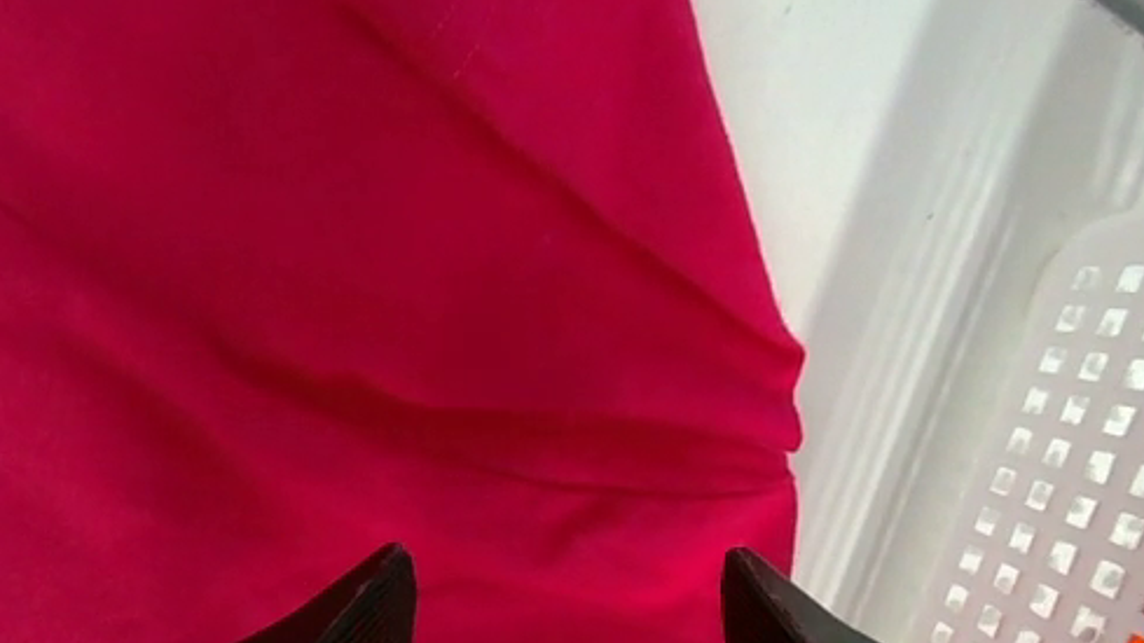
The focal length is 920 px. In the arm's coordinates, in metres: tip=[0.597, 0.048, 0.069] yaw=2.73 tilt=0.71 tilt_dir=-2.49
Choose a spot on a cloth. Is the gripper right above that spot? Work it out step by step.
Cloth: pixel (286, 227)
Going straight down, the gripper lands at: (475, 472)
Offset right in the picture ≈ -0.034 m
Offset up in the picture ≈ 0.051 m
Picture right, in the arm's axes = (cos(yaw), sin(yaw)) = (cos(2.73), sin(2.73)) = (-0.916, 0.400)
Picture up, in the arm's axes = (-sin(yaw), cos(yaw)) = (-0.400, -0.916)
Move = offset right × picture right + offset up × picture up = -0.034 × (-0.916, 0.400) + 0.051 × (-0.400, -0.916) = (0.011, -0.060) m
Target = tip + move = (0.597, 0.048) + (0.011, -0.060) = (0.608, -0.012) m
Length of the move = √(0.011² + (-0.060)²) = 0.061 m
Lined up (within 0.02 m)? 0.061 ≥ 0.02, so no
